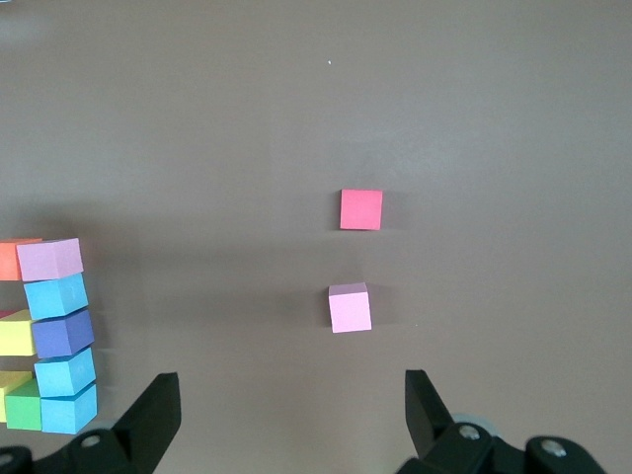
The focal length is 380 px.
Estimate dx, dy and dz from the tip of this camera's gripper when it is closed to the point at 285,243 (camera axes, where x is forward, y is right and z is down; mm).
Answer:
(479, -44, -52)

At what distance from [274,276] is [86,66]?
46.7 cm

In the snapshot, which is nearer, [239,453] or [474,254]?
[474,254]

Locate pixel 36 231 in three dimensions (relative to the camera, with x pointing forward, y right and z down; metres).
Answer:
(0.669, -0.499, -0.012)

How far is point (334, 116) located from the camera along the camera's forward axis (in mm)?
611

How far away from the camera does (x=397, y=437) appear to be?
2.207 ft

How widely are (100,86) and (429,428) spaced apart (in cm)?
71.9

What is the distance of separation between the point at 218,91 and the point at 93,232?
328 mm

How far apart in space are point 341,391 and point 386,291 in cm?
19.6

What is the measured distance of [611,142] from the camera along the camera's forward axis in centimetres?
58.8

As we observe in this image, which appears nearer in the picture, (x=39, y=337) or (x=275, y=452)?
(x=39, y=337)

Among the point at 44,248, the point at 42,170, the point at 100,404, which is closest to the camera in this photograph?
the point at 44,248

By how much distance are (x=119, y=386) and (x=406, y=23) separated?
2.601ft

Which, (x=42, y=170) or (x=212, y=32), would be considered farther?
(x=42, y=170)

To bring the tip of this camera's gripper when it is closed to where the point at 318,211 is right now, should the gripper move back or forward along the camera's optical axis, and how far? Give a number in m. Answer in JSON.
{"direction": "forward", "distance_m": 0.468}

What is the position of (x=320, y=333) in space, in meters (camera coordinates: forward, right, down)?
(0.658, 0.003, 0.163)

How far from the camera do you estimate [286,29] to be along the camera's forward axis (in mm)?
599

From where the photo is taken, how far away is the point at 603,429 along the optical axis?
0.645m

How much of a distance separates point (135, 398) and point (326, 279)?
0.418m

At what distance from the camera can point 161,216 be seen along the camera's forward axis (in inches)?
25.61

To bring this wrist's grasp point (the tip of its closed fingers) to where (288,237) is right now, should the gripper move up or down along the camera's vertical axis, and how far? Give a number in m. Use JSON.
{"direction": "up", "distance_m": 0.062}

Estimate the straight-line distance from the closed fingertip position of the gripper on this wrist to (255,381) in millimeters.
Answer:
558

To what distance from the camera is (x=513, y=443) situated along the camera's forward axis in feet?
2.164

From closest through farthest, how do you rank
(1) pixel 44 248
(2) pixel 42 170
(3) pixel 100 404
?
1. (1) pixel 44 248
2. (2) pixel 42 170
3. (3) pixel 100 404

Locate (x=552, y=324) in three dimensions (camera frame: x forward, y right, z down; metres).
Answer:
(0.629, 0.388, 0.143)

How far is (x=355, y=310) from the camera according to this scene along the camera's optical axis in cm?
58.8

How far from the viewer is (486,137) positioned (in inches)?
23.61
